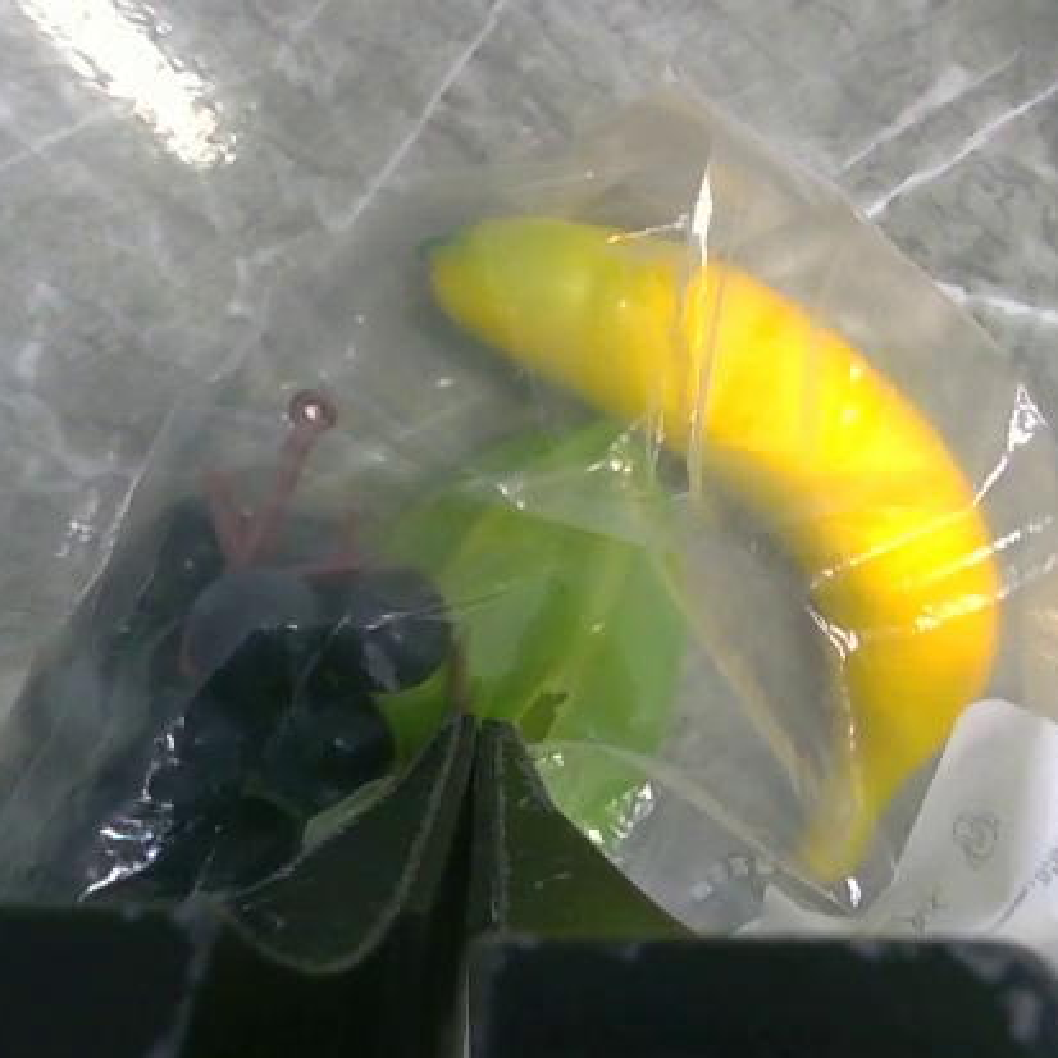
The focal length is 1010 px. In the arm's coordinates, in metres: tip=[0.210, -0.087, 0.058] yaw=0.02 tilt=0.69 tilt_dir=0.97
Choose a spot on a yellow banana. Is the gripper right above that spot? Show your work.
Yellow banana: at (685, 347)
Going straight down, the gripper lands at: (376, 633)
Offset right in the image ≈ 0.048 m
Offset up in the image ≈ 0.054 m
Image right, in the arm's axes = (cos(yaw), sin(yaw)) = (cos(0.02), sin(0.02)) = (1.000, 0.020)
Image up, in the arm's axes = (-sin(yaw), cos(yaw)) = (-0.020, 1.000)
Move = offset right × image right + offset up × image up = 0.048 × (1.000, 0.020) + 0.054 × (-0.020, 1.000) = (0.047, 0.055) m
Goal = tip + move = (0.210, -0.087) + (0.047, 0.055) = (0.257, -0.032) m
Distance to move = √(0.047² + 0.055²) = 0.072 m
Lined up (within 0.02 m)? 0.072 ≥ 0.02, so no
